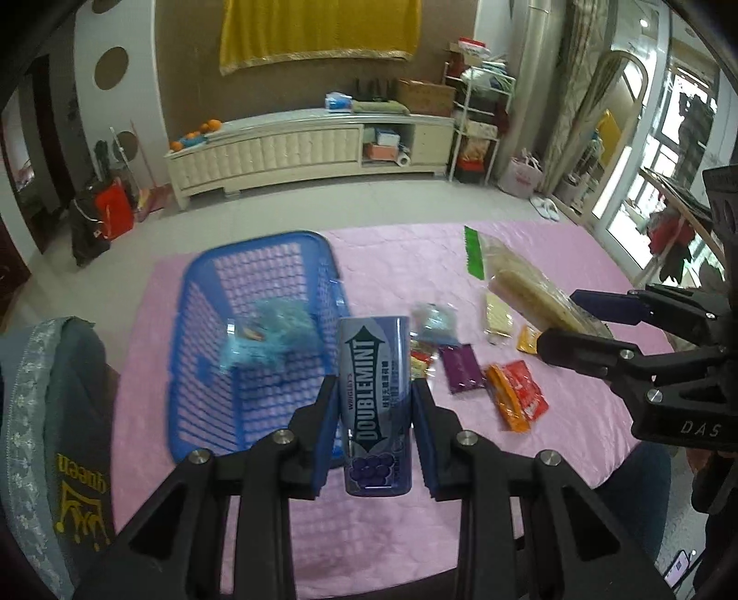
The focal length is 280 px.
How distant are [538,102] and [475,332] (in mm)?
1910

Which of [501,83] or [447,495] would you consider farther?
[501,83]

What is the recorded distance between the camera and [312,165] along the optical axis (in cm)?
144.5

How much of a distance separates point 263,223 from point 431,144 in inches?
43.73

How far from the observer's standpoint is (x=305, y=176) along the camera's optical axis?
147.9 centimetres

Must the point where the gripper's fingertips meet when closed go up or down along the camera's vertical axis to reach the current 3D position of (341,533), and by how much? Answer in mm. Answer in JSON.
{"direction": "down", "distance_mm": 197}

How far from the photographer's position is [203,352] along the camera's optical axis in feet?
0.917

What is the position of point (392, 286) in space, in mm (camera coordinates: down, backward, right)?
(-36, -452, 32)

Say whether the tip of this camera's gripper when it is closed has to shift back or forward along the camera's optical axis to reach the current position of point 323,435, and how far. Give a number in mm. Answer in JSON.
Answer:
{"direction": "back", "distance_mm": 46}

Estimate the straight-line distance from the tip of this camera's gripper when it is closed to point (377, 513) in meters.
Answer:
0.212

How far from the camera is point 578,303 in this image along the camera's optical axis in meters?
0.145

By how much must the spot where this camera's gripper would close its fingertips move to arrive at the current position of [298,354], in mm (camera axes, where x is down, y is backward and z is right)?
(25, -231, -98)

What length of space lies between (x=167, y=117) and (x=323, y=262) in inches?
75.89

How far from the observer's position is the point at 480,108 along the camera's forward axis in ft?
4.318

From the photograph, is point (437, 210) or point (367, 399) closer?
point (367, 399)

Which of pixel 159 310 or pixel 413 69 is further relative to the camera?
pixel 413 69

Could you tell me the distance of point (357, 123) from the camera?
1315mm

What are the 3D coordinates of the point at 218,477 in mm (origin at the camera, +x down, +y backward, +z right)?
(48, -62, -44)

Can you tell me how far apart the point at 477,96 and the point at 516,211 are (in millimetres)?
784

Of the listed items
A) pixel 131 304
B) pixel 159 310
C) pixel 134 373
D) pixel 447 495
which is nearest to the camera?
pixel 447 495

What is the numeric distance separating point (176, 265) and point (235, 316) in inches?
10.16

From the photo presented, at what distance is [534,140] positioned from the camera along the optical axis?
1.499m

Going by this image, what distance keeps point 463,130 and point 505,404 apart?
1.689 metres

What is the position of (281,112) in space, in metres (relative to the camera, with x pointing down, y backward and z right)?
(-1.190, -1.349, -0.553)

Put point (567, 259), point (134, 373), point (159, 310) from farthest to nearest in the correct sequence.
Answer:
point (567, 259)
point (159, 310)
point (134, 373)

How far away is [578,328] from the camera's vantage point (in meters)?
0.112

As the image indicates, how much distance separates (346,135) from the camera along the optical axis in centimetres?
135.4
